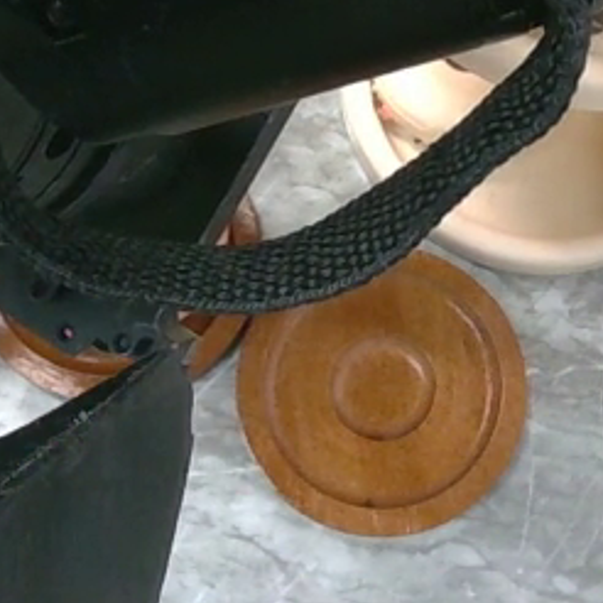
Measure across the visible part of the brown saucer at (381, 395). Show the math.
Physical span ≈ 10.6 cm
Opposite edges: (259, 460), (520, 349)
Apparent span = √((520 - 259)² + (460 - 349)²) = 284 px
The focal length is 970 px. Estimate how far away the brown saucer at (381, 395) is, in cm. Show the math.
Distance = focal length × physical span / apparent span = 970 × 10.6 / 284 = 36.2 cm
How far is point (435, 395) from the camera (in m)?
0.37
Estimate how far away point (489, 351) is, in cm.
37.2
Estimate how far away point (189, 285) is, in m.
0.11
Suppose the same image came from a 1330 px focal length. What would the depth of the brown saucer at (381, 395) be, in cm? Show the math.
Distance = focal length × physical span / apparent span = 1330 × 10.6 / 284 = 49.6 cm
